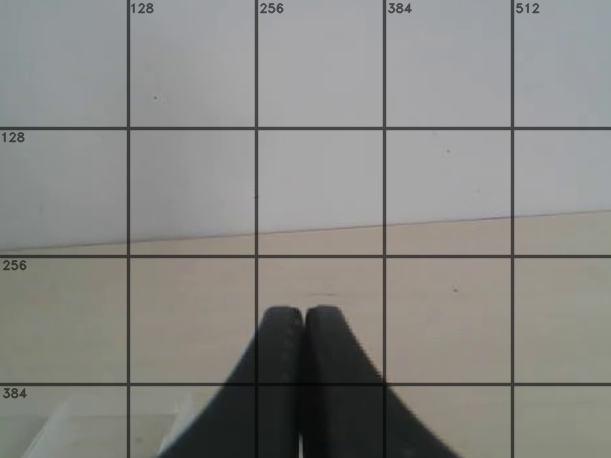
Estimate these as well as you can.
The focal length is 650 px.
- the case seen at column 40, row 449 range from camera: 44.5 cm
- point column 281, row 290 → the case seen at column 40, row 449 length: 23.6 cm
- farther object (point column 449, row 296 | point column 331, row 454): point column 449, row 296
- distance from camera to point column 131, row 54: 62.8 cm
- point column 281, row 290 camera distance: 60.1 cm
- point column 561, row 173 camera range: 65.0 cm
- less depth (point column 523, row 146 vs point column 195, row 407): point column 195, row 407
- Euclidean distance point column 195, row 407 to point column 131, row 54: 34.9 cm
